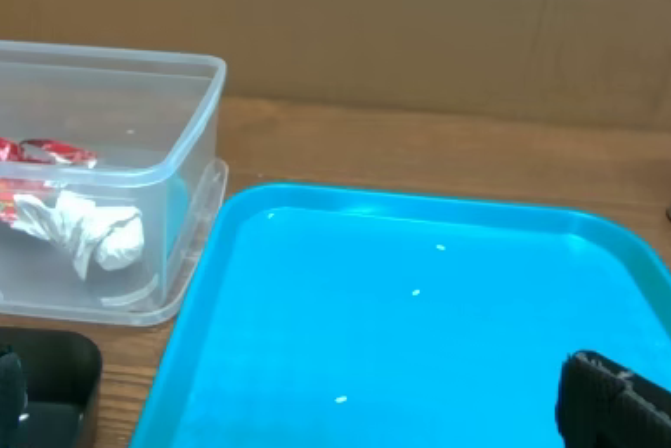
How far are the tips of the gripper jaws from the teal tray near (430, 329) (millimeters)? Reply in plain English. Right now, the teal tray near (430, 329) is 257 mm from the gripper tips.
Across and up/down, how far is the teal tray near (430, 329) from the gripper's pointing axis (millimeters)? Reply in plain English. The alignment correction needed for the teal tray near (430, 329) in gripper coordinates is 82 mm right and 156 mm down.
